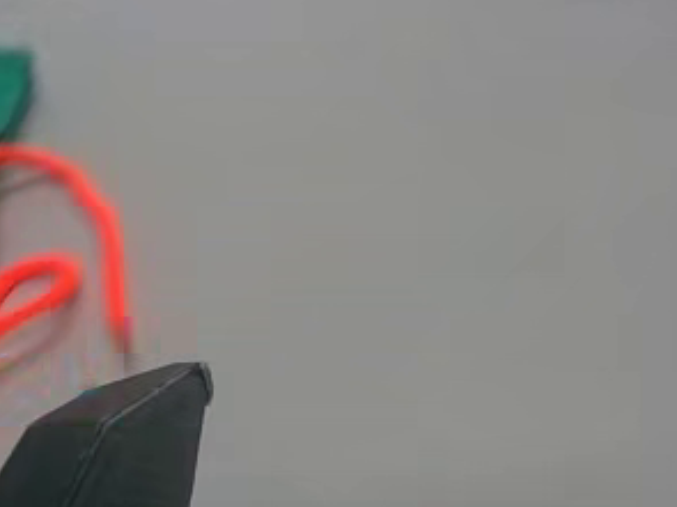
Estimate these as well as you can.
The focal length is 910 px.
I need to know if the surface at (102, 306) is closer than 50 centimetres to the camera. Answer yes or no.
Yes
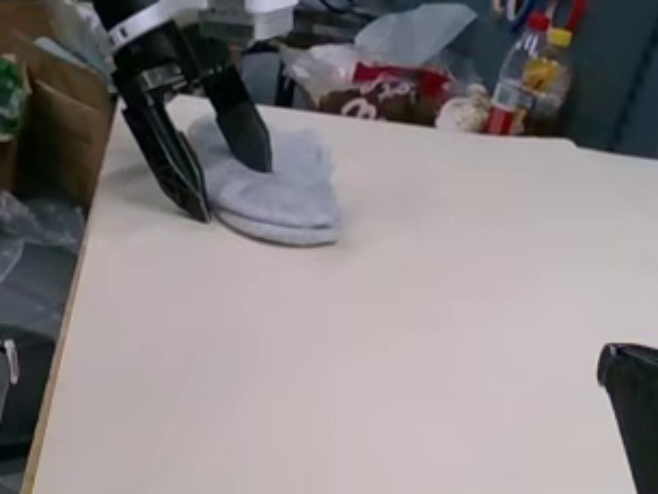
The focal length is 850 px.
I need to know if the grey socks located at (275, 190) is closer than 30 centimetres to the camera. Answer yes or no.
No
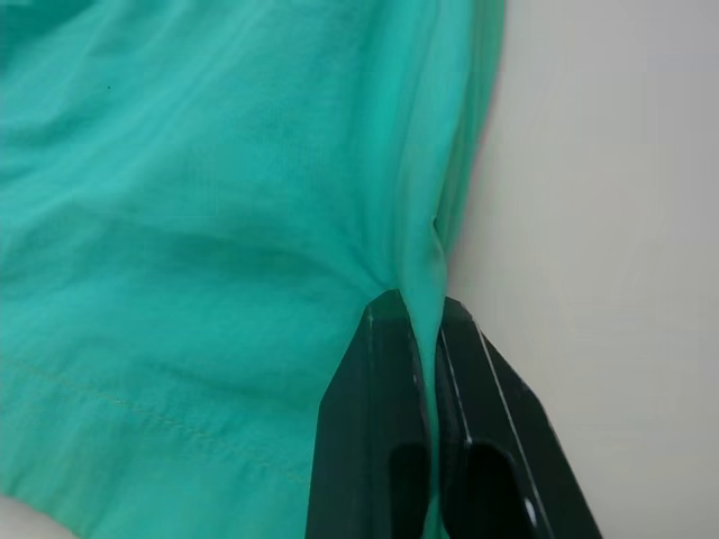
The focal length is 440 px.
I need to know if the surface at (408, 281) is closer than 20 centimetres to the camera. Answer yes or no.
Yes
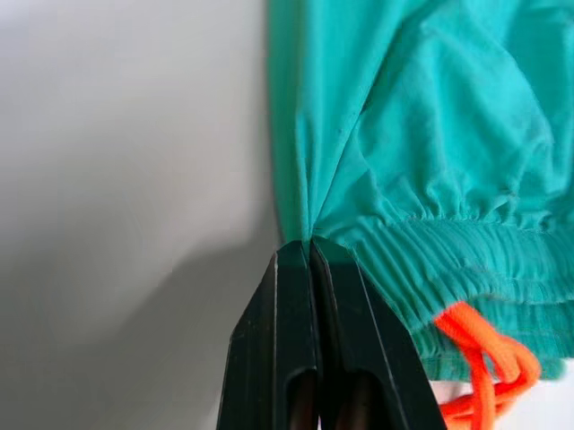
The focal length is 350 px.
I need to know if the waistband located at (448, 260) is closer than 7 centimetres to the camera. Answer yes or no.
No
